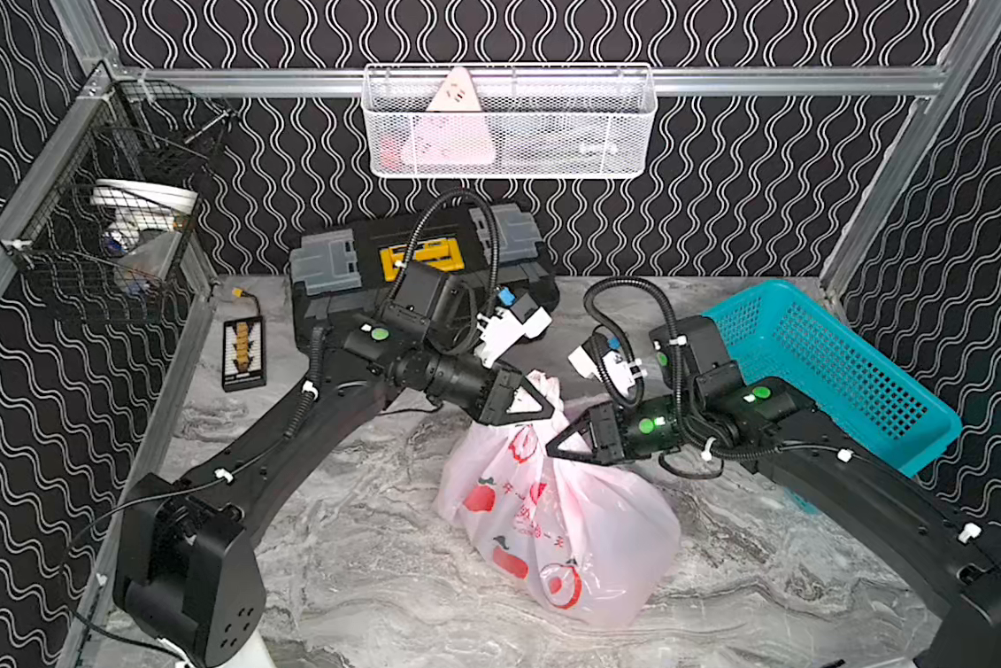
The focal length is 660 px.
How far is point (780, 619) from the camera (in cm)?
85.0
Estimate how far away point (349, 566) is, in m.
0.894
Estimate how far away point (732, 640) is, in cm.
83.5
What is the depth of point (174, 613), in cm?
46.5
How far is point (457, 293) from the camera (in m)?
0.677
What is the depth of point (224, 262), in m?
1.251
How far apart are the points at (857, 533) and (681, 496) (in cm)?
45.4
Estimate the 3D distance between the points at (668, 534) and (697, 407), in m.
0.267
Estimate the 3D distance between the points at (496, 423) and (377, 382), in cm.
18.1
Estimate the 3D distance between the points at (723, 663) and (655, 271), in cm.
69.9
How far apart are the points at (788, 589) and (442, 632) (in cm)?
45.9
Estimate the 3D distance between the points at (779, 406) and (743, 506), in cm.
41.8
